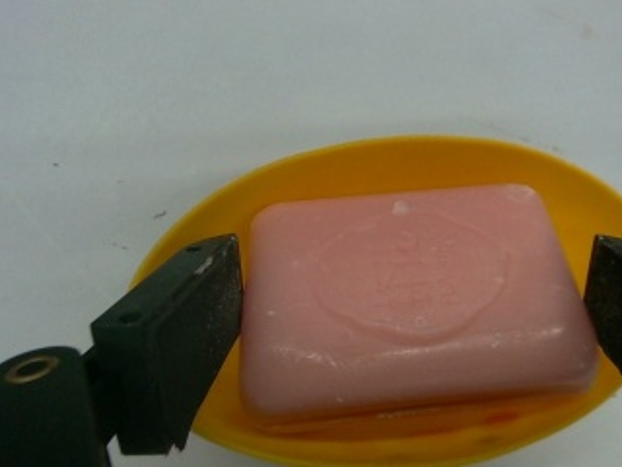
<question>How long is the pink soap bar, measured along its longest visible side? Report lengths in mm. Roughly is fine.</question>
<answer>About 75 millimeters.</answer>
<question>How wide do my fingers need to spread to hold the pink soap bar? Report lengths in mm. Roughly is fine.</question>
<answer>49 millimeters, roughly.</answer>
<question>The oval orange dish — depth? Report lengths in mm. Roughly is fine.</question>
<answer>Roughly 95 millimeters.</answer>
